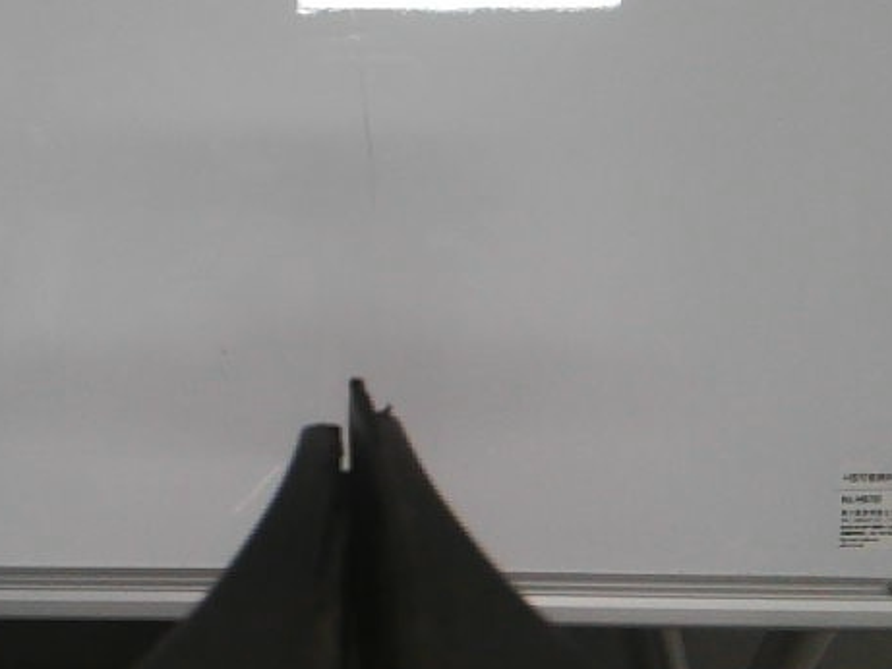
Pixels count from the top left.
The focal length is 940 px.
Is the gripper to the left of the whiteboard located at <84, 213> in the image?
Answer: no
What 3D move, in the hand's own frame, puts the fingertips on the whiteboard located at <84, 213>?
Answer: left by 87 millimeters, then down by 33 millimeters, then forward by 203 millimeters
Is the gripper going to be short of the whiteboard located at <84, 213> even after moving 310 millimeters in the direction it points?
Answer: no
